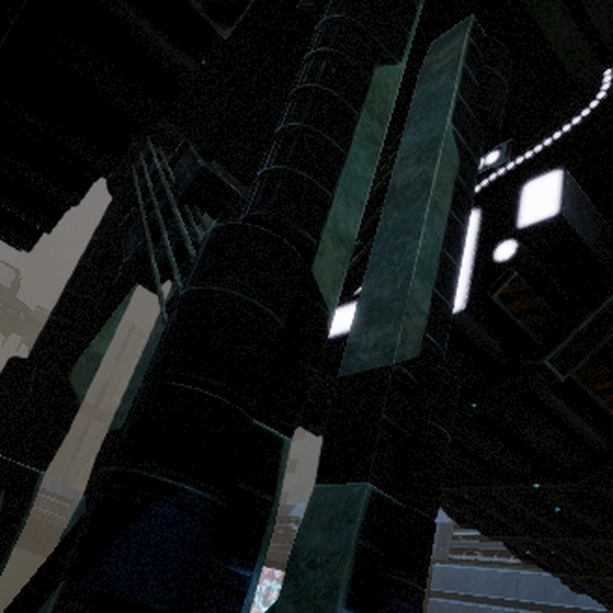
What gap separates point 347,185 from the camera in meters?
2.61

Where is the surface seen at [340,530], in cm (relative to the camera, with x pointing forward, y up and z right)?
(220, -86, 13)

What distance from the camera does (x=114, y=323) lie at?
4.51 metres

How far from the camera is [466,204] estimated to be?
3.27 metres

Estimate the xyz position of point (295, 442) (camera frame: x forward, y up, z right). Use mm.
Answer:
(49243, -11502, -885)

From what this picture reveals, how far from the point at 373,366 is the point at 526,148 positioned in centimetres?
201

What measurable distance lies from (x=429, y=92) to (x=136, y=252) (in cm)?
193

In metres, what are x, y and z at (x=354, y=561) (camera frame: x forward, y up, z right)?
(2.09, -0.93, 0.18)

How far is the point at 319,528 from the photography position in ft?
7.50

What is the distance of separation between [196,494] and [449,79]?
281 cm

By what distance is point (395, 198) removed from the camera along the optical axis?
324 centimetres

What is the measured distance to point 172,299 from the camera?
248cm

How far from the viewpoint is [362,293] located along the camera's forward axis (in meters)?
2.98

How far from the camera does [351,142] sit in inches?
106

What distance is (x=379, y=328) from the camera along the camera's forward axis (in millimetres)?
2713

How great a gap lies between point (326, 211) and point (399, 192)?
2.92ft
